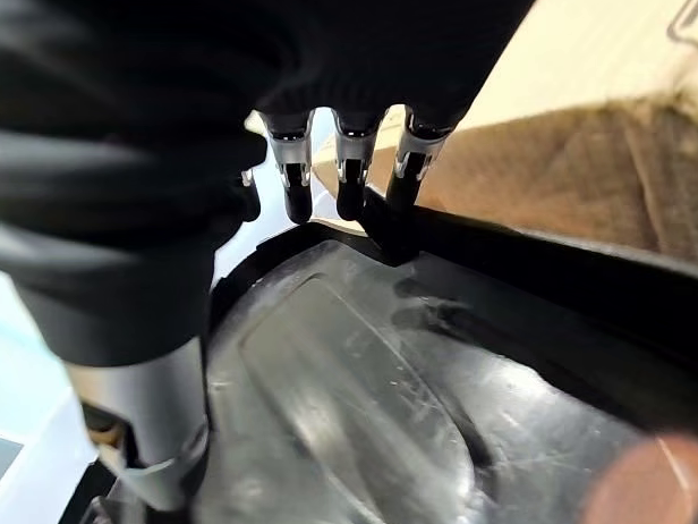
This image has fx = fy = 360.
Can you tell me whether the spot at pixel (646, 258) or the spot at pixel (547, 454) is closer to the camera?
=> the spot at pixel (646, 258)
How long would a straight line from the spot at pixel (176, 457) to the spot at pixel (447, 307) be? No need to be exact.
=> about 10 centimetres
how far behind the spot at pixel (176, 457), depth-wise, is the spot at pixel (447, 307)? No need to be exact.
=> about 7 centimetres
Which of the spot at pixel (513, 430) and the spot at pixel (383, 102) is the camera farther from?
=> the spot at pixel (513, 430)
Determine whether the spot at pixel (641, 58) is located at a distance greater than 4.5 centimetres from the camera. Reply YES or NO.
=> YES
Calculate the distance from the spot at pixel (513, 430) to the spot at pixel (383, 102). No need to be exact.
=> about 10 centimetres
